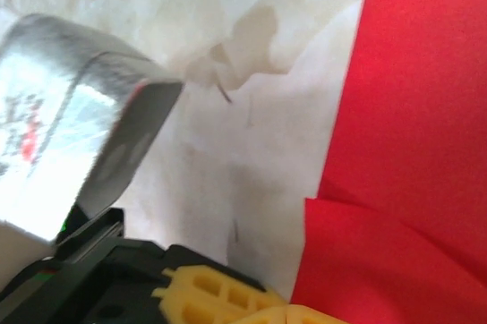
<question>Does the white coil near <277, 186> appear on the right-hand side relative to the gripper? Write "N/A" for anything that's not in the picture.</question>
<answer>N/A</answer>
